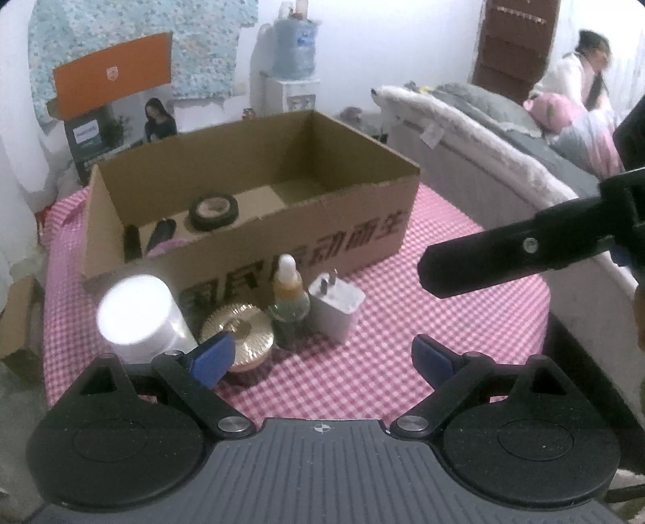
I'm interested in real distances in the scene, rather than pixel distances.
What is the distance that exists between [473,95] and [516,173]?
1.329 ft

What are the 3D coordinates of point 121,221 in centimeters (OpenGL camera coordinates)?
(-26.2, 5.8, -32.5)

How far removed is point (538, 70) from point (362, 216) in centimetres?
291.9

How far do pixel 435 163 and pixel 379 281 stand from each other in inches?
21.20

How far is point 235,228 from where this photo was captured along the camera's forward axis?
0.19m

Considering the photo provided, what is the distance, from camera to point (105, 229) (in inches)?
9.33

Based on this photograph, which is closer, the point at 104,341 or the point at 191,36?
the point at 104,341

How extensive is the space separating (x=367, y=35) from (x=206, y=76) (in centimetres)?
114.8

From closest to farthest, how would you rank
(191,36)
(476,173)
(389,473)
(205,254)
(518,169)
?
(389,473) → (205,254) → (518,169) → (476,173) → (191,36)

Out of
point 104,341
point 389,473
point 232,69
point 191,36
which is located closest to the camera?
point 389,473

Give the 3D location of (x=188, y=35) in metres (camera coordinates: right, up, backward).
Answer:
(-0.737, 1.257, -1.161)

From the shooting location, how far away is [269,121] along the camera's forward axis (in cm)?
36.7

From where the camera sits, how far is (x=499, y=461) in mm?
41

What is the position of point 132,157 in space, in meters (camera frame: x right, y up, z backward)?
(-0.228, 0.129, -0.290)

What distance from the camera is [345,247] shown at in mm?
284

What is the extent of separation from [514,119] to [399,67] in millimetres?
1645

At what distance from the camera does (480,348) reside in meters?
0.26

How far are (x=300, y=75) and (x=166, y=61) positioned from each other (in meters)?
0.92

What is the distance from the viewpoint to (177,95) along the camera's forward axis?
54.13 inches

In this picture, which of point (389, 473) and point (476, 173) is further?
point (476, 173)

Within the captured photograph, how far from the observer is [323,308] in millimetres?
243

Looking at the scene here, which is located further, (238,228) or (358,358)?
(358,358)

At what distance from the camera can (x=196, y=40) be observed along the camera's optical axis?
120.9cm
